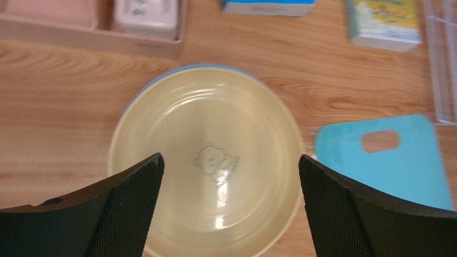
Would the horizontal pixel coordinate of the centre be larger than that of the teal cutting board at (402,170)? no
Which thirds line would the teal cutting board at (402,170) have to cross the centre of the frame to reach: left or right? left
